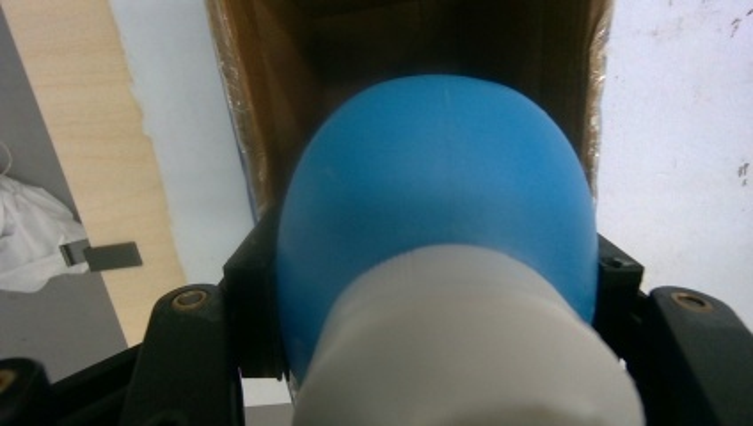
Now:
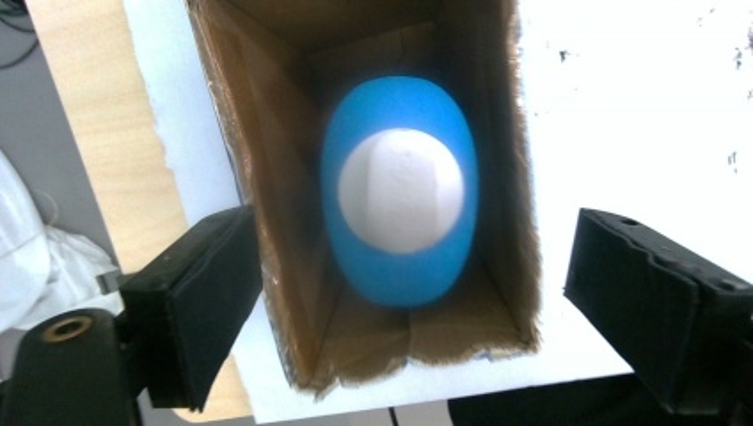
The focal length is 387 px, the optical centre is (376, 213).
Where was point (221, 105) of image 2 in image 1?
[235, 94]
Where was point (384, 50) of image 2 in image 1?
[400, 22]
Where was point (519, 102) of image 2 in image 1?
[596, 119]
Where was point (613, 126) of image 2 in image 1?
[632, 128]
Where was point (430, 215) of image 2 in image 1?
moved
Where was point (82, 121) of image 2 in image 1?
[42, 72]
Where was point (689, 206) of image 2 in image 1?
[695, 215]
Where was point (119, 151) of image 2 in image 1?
[88, 111]
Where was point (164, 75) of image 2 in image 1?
[143, 27]
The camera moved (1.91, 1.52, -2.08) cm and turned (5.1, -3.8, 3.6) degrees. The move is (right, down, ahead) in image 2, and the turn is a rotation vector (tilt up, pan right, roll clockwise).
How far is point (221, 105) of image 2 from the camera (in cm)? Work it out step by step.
In image 1: (235, 94)
Lens distortion: small
Without the rotation = (235, 94) rotated by (-5.1, 3.8, -3.6) degrees = (260, 141)
Disparity in x = 260 - 221 = 39 px
Pixels from centre = 260 - 376 = -116 px
Depth = (focal length * move right - pixels from centre * move ahead) / disparity = (387 * 1.91 - (-116) * (-2.08)) / 39 = (739.17 - 241.28) / 39 = 497.89 / 39 = 12.8 cm
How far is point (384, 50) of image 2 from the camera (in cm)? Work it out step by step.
In image 1: (400, 22)
Lens distortion: small
Without the rotation = (400, 22) rotated by (-5.1, 3.8, -3.6) degrees = (414, 60)
Disparity in x = 414 - 384 = 30 px
Pixels from centre = 414 - 376 = 38 px
Depth = (focal length * move right - pixels from centre * move ahead) / disparity = (387 * 1.91 - 38 * (-2.08)) / 30 = (739.17 - (-79.04)) / 30 = 818.21 / 30 = 27.3 cm
